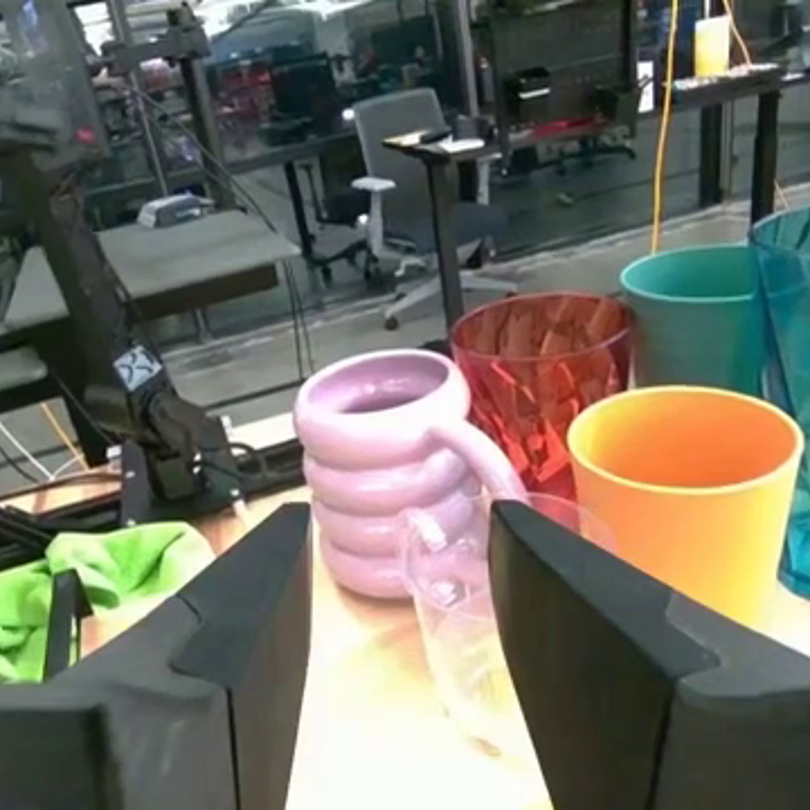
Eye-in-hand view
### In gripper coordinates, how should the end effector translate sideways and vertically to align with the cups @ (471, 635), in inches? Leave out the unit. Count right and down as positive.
[+1.5, +4.8]

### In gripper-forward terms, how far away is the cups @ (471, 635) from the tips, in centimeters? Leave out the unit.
13.0

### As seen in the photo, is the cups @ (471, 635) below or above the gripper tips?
below

